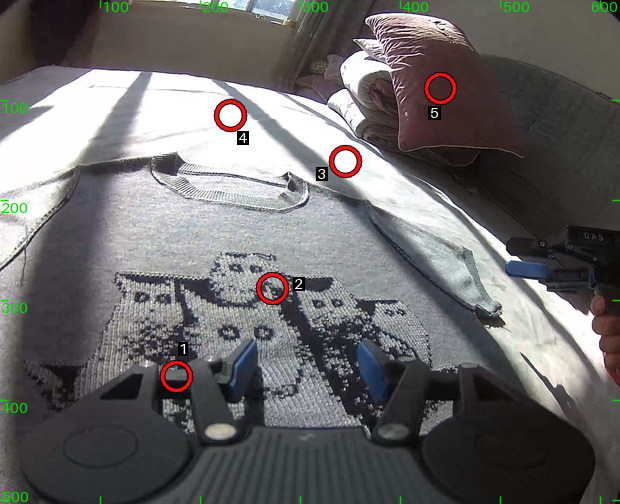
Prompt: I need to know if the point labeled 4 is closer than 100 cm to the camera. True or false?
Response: True

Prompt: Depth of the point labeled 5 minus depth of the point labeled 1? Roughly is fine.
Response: About 59 cm

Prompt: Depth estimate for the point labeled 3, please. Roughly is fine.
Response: About 56 cm

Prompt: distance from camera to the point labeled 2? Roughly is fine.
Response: About 20 cm

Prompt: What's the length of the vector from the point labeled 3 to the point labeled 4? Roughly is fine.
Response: About 28 cm

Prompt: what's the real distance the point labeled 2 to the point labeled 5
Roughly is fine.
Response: About 77 cm

